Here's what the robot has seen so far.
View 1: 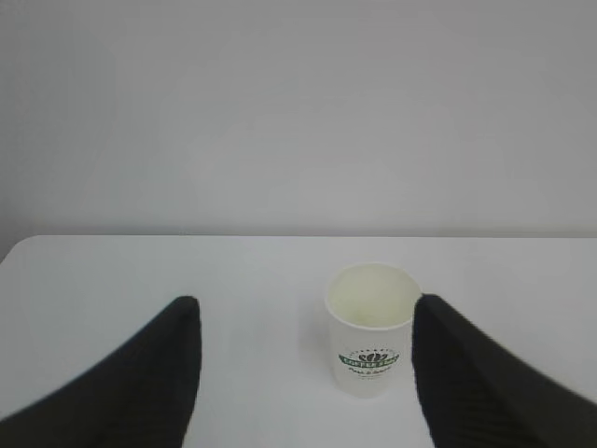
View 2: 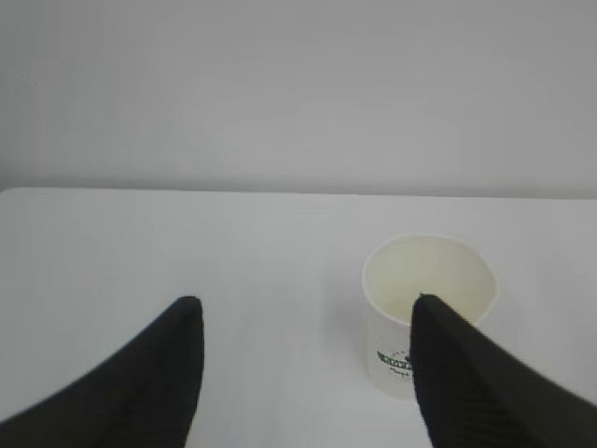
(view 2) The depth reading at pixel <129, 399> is 2.9 in.
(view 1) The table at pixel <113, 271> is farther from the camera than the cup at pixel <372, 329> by 8.5 in.
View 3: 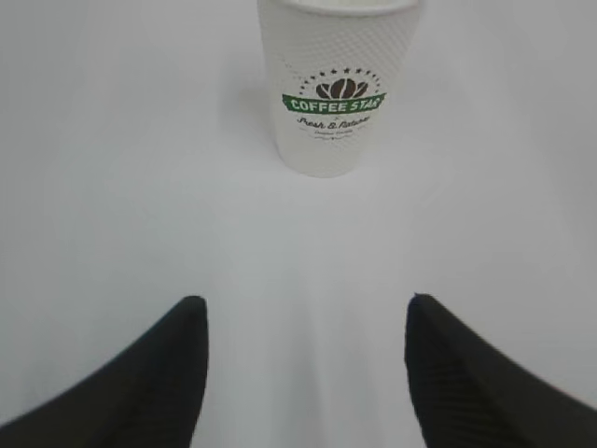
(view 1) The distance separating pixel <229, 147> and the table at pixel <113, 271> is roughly 8.6 in.
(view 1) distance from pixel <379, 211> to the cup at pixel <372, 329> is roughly 12.4 in
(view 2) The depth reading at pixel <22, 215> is 20.4 in.
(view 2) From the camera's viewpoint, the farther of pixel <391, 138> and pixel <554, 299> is pixel <391, 138>.
